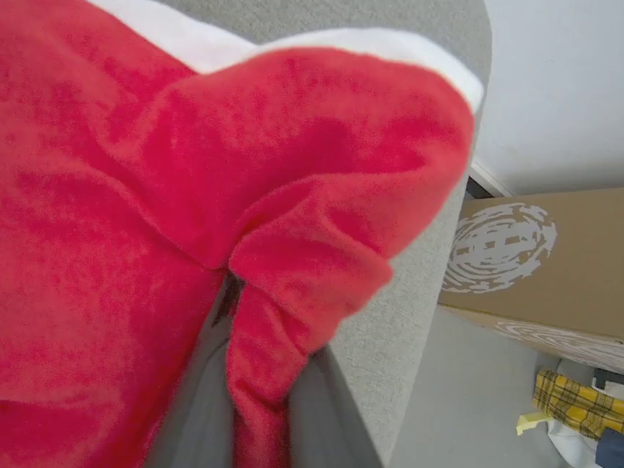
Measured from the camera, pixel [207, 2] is 6.5 inches away.
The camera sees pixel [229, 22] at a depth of 6.7 inches.
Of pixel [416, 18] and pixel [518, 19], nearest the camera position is pixel [416, 18].
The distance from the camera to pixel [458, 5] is 12.0 inches.
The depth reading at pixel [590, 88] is 18.8 inches.
